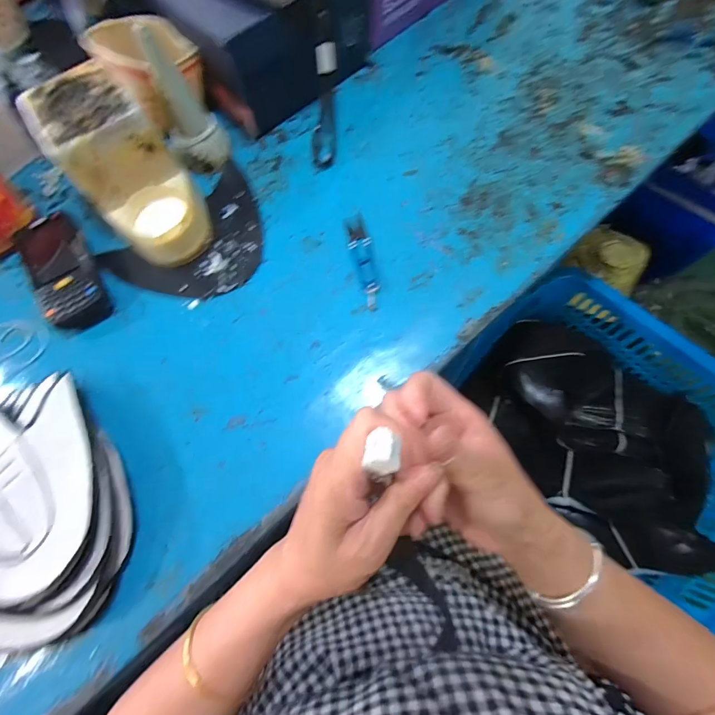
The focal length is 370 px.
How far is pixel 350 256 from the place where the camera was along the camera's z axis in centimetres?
42.4

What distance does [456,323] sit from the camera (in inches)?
15.41

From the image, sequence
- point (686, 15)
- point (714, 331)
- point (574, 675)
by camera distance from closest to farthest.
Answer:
1. point (574, 675)
2. point (686, 15)
3. point (714, 331)

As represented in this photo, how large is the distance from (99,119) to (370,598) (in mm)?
524

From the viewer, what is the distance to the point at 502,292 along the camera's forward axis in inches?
15.67

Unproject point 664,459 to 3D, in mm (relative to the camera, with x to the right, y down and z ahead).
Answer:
(488, 161, 590)

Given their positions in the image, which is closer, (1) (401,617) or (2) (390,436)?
(2) (390,436)

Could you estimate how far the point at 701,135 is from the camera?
100.2 centimetres

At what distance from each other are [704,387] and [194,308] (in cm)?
81.5

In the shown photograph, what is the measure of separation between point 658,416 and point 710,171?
0.854 m

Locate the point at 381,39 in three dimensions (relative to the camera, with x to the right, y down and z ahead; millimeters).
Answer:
(35, -460, 538)

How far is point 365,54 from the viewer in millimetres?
527

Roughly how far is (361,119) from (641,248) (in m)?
0.748

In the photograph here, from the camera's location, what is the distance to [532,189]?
445mm

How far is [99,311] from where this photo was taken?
1.349 ft

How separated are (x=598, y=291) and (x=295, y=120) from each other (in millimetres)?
580

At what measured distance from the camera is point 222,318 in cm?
41.1

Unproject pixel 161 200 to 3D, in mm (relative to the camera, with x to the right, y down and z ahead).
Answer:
(-220, -175, 415)

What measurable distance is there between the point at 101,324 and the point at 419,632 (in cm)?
43.4

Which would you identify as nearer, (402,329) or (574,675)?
(574,675)

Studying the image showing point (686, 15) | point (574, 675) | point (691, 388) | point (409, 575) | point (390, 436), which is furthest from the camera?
point (691, 388)

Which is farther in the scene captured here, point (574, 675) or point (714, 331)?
point (714, 331)

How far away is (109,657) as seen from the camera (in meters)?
0.308
